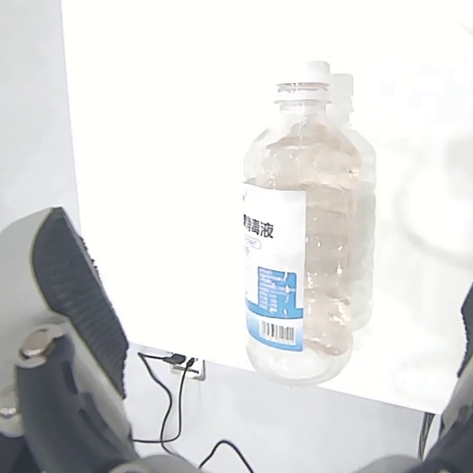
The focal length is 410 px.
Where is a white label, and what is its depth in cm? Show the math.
Location: (274, 217)
Edges: (274, 190), (274, 347)
Apparent span = 347 - 190 = 157 px
Actual span ≈ 8.7 cm
Distance from the camera = focal length * actual span / apparent span = 410 * 8.7 / 157 = 22.7 cm
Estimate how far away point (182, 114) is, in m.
0.288
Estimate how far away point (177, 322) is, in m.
0.332
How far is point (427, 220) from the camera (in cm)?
24.7
